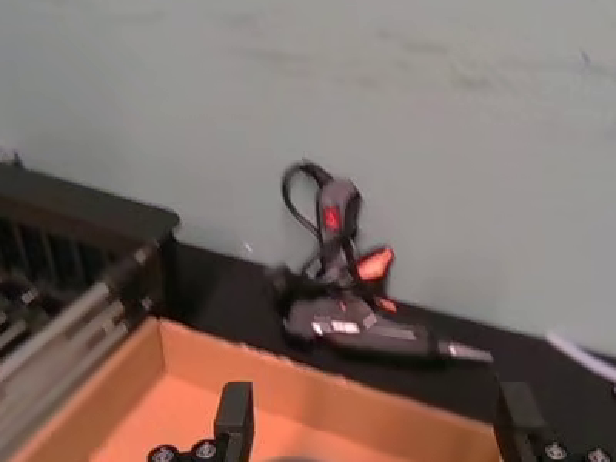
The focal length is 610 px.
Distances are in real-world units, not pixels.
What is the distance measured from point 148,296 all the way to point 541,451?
23.9 centimetres

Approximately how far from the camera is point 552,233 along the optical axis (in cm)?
34.6

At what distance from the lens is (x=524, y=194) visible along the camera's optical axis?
340mm

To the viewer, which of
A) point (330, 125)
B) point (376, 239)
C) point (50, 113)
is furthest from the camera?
point (50, 113)

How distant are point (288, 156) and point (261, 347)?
0.12 metres

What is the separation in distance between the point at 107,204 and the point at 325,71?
0.15 meters

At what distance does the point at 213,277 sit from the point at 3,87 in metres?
0.22

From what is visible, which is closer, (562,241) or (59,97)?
(562,241)

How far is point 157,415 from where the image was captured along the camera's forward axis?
0.34 metres

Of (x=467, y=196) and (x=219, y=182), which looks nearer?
(x=467, y=196)

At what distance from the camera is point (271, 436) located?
32.6 centimetres

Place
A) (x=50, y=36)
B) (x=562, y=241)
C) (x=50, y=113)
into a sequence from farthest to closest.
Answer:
(x=50, y=113)
(x=50, y=36)
(x=562, y=241)

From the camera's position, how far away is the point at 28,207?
359 millimetres

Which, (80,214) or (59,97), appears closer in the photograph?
(80,214)

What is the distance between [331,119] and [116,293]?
158 mm

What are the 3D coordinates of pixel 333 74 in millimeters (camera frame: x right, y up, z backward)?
(15, 92, -353)

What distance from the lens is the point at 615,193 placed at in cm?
31.7

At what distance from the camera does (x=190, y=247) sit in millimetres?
478

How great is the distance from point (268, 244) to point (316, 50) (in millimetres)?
153

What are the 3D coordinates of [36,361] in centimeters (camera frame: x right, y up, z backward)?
(-12.0, -5.8, -27.9)

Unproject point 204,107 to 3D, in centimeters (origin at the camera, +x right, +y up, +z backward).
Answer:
(-6.8, 8.2, -40.6)

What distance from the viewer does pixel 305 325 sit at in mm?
366

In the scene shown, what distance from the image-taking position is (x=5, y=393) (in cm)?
26.5
